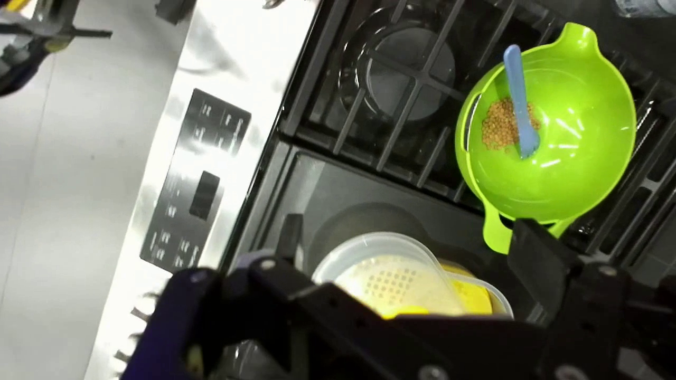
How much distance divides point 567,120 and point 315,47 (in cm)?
29.7

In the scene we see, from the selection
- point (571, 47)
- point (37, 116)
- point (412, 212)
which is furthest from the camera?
point (37, 116)

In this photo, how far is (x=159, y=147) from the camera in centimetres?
47.9

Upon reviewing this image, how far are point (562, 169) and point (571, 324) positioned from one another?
41.7 centimetres

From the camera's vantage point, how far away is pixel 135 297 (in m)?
0.526

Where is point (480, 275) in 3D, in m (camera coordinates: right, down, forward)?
(0.204, 0.123, 0.555)

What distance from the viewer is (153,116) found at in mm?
1245

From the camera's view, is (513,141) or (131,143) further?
(131,143)

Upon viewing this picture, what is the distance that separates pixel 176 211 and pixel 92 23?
3.262ft

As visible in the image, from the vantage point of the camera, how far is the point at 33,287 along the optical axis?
4.316ft

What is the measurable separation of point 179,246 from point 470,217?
0.387m

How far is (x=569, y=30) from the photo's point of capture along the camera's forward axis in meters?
0.386

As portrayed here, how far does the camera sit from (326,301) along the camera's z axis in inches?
3.61

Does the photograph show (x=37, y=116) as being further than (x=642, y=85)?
Yes

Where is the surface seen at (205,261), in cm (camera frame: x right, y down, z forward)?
(-17.3, 9.3, 50.4)

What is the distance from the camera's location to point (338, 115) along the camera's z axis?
0.474m

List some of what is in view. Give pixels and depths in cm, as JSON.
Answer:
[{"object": "black stovetop", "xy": [343, 190], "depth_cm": 48.4}, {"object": "black stove grate", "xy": [422, 78], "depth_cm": 44.9}, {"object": "lime-green plastic bowl", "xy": [589, 168], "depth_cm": 42.8}, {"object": "green bowl", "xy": [591, 110], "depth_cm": 42.3}, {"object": "round yellow-and-translucent plastic container", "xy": [379, 277], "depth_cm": 41.2}, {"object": "blue utensil", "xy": [517, 90], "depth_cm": 39.3}]

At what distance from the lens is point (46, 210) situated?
125.6 cm
